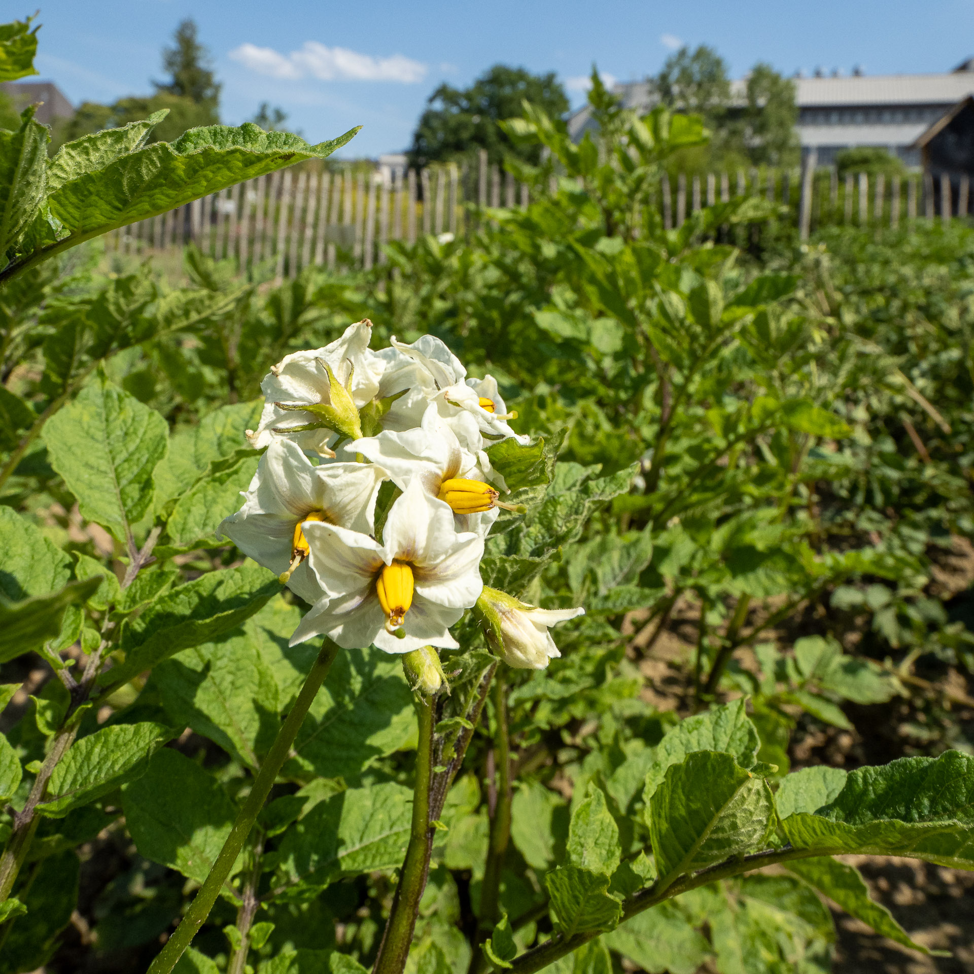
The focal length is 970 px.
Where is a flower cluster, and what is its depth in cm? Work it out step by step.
Location: (344, 478)
Endpoints: (347, 329), (411, 651)
Size in the image = √((411 − 347)² + (651 − 329)²) = 328 px
True size ≈ 5.3 cm
Depth = focal length × true size ÷ size in the image = 970 × 5.3 ÷ 328 = 15.7 cm
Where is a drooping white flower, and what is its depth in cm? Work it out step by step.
Location: (394, 578)
Endpoints: (291, 638), (482, 541)
Size in the image = √((482 − 291)² + (638 − 541)²) = 214 px
True size ≈ 3.3 cm
Depth = focal length × true size ÷ size in the image = 970 × 3.3 ÷ 214 = 15.0 cm
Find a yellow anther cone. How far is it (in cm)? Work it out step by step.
Location: (394, 592)
Endpoints: (390, 631), (397, 561)
Size in the image = √((397 − 390)² + (631 − 561)²) = 70 px
True size ≈ 1.1 cm
Depth = focal length × true size ÷ size in the image = 970 × 1.1 ÷ 70 = 15.2 cm
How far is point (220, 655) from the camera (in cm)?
21.7
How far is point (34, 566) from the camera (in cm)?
18.9
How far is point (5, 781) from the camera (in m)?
0.177
